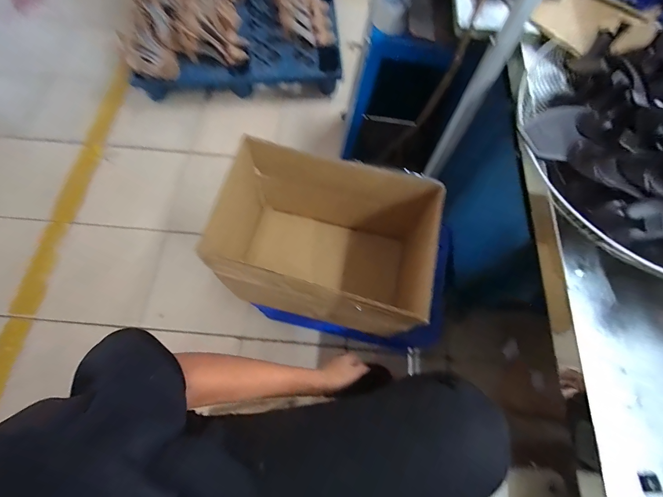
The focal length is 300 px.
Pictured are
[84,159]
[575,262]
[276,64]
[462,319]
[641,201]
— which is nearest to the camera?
[641,201]

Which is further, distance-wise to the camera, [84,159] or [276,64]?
[276,64]

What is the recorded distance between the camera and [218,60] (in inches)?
59.30

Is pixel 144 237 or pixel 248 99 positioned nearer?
pixel 144 237

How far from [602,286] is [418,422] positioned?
30.9 centimetres

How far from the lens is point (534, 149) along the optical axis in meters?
0.403

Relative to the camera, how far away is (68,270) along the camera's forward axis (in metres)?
1.194

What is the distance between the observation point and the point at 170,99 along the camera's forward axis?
1519 millimetres

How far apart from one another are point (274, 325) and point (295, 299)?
441 mm

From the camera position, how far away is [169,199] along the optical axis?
1.543 meters

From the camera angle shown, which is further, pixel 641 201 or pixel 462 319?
pixel 462 319

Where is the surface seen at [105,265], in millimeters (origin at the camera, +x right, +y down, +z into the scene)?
(-911, 69, 1220)

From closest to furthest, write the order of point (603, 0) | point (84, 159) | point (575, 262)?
1. point (575, 262)
2. point (603, 0)
3. point (84, 159)

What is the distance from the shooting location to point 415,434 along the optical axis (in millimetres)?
389

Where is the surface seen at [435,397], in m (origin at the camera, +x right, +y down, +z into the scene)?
(0.135, 0.194, 0.394)

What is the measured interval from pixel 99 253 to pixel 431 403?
1.376 meters

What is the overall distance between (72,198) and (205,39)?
96.1 cm

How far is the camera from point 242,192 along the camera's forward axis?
2.312 feet

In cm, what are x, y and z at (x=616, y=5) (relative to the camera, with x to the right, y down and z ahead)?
(54.6, -46.6, 58.0)

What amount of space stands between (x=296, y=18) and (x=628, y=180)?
1.685 metres

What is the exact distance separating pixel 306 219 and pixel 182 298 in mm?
665

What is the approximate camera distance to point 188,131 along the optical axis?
1.614 m

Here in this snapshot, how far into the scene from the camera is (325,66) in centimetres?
157.6
